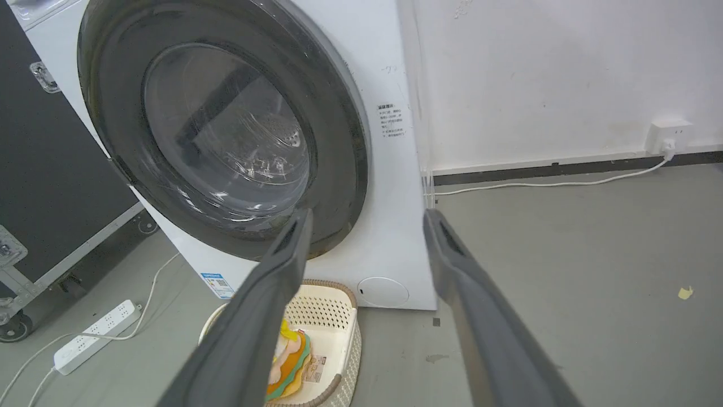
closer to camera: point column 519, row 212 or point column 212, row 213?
point column 212, row 213
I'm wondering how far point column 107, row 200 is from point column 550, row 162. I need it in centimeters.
approx. 162.8 cm
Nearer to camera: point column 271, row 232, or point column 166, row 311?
point column 271, row 232
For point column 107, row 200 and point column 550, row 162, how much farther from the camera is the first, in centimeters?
approx. 17.9 cm
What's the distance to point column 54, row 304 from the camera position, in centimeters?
approx. 101.5 cm
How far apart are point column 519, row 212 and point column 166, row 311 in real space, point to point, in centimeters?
approx. 112.4 cm
